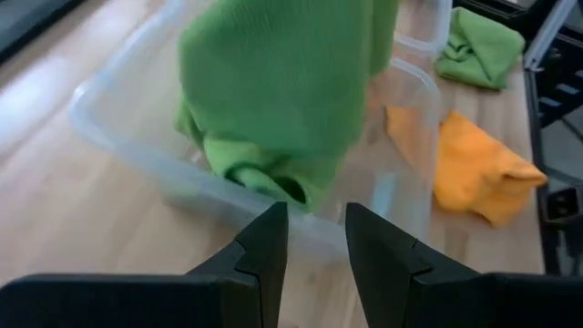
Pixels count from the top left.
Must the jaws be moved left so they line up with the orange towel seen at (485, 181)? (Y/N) N
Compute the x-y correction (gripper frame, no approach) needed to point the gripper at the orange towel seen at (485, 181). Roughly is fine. Right: 22 cm; down: 8 cm
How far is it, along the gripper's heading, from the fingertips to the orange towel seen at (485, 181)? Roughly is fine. Around 22 cm
